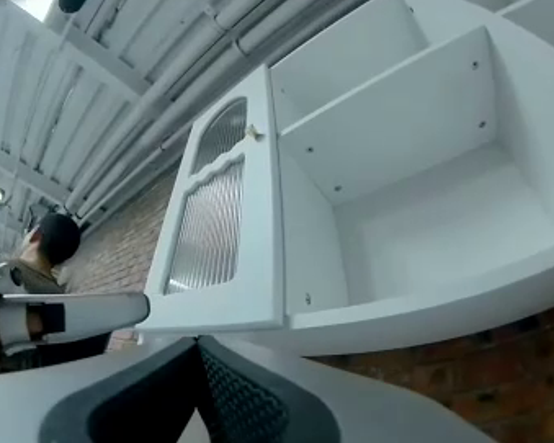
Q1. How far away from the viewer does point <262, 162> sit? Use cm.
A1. 39.7 centimetres

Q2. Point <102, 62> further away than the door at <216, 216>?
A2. yes

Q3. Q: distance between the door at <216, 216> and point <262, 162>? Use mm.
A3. 123 millimetres

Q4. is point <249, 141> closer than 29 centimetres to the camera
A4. no

